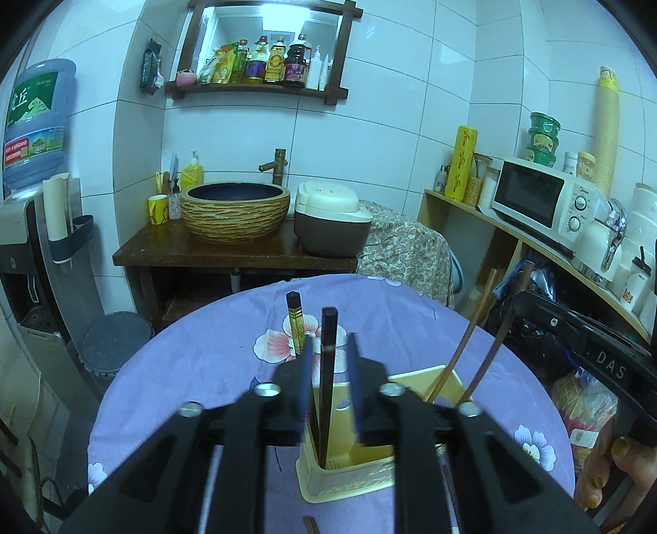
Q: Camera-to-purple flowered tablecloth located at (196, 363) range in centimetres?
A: 33.6 cm
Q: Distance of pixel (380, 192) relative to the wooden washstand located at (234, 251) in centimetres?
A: 78.7 cm
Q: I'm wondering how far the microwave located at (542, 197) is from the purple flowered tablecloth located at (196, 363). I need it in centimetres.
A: 109.1 cm
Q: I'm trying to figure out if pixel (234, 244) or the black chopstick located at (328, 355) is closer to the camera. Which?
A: The black chopstick located at (328, 355)
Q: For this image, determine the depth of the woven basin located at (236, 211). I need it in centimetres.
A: 67.4 cm
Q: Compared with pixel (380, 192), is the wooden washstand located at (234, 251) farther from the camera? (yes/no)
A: No
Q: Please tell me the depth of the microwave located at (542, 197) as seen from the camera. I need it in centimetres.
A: 64.8 cm
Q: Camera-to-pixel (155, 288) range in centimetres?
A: 70.3 cm
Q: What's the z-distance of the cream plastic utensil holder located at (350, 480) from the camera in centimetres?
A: 14.3 cm
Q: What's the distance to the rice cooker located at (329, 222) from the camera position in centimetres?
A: 68.1 cm
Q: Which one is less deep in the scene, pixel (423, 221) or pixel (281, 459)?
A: Pixel (281, 459)
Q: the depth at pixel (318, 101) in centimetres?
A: 93.8 cm
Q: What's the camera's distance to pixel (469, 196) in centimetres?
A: 102.9 cm
